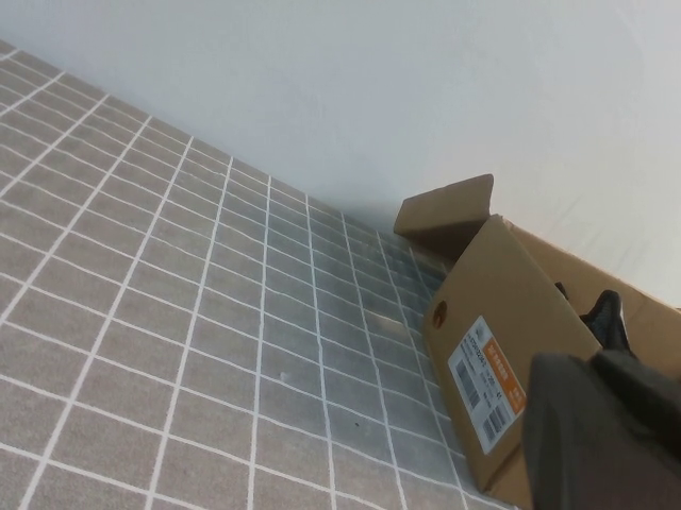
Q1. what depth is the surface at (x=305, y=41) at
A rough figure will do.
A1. 0.69 m.

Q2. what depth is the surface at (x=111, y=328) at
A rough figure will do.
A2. 0.39 m.

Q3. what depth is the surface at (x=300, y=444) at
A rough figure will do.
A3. 0.39 m.

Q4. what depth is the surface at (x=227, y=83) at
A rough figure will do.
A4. 0.71 m.

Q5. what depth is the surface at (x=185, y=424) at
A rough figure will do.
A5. 0.35 m.

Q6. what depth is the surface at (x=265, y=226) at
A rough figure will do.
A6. 0.64 m.

